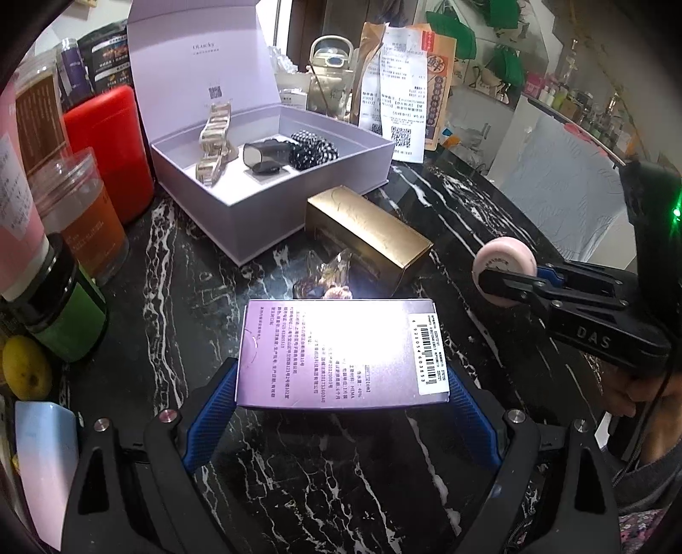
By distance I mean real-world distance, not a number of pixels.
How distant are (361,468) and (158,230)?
276 mm

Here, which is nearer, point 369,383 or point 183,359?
point 369,383

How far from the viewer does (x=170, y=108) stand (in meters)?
0.227

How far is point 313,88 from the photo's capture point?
0.402 m

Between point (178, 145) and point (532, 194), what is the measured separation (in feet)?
3.206

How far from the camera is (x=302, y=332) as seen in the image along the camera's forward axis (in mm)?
112

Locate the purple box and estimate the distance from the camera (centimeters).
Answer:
[341, 350], 10.8 centimeters

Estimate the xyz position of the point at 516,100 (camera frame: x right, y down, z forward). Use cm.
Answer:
(168.8, -180.0, 157.1)

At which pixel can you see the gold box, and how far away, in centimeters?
(367, 232), 19.0 centimeters

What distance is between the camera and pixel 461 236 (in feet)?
0.891

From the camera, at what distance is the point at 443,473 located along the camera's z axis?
124 millimetres

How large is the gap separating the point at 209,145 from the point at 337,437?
1.092ft

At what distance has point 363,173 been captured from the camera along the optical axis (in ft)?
0.869

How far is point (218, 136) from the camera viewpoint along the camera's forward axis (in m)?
0.256

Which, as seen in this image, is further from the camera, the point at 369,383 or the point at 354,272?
the point at 354,272

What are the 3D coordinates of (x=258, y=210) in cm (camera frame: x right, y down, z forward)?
(-6.1, -5.8, 18.4)

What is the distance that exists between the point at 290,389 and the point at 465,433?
7.1 centimetres

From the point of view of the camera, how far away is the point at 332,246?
0.707 feet

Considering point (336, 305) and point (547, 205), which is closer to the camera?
point (336, 305)
